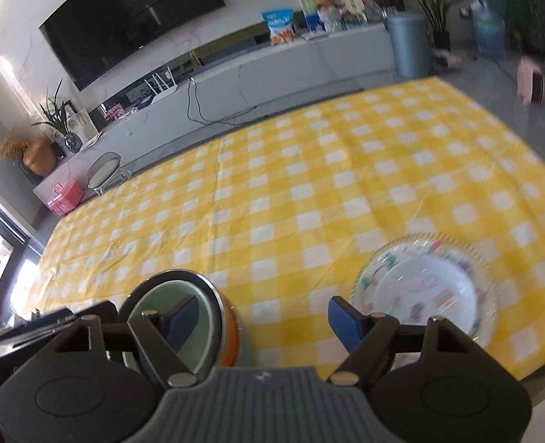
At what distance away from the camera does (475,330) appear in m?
0.178

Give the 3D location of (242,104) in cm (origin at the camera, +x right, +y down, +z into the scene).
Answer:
(-18.2, -72.2, 159.9)

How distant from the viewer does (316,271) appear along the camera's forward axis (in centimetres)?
29.3

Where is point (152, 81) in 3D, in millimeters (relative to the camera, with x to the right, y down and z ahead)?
(-809, -965, 1587)

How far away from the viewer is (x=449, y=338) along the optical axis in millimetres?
70

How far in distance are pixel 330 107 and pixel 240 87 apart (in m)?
1.193

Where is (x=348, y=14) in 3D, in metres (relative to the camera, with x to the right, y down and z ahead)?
(0.473, -1.278, 1.303)

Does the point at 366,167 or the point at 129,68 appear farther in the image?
the point at 129,68

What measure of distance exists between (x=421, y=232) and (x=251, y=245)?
0.207m

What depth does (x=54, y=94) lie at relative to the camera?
4.810ft

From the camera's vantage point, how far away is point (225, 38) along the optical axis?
148.8cm

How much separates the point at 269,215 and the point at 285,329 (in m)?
0.162

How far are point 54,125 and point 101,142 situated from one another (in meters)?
0.509

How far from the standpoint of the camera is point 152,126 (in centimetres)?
162.8

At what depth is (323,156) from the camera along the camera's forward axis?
42.0 centimetres

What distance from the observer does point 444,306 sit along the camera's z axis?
0.203 m

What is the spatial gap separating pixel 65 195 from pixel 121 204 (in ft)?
5.470

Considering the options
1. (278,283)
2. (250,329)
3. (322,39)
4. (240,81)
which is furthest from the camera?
(240,81)

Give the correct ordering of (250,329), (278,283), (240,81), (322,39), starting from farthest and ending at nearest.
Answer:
(240,81) > (322,39) > (278,283) > (250,329)

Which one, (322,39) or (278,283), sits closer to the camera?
(278,283)

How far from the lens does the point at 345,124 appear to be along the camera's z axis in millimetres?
460

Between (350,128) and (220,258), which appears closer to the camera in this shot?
(220,258)

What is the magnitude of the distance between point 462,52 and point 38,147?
3.426 meters
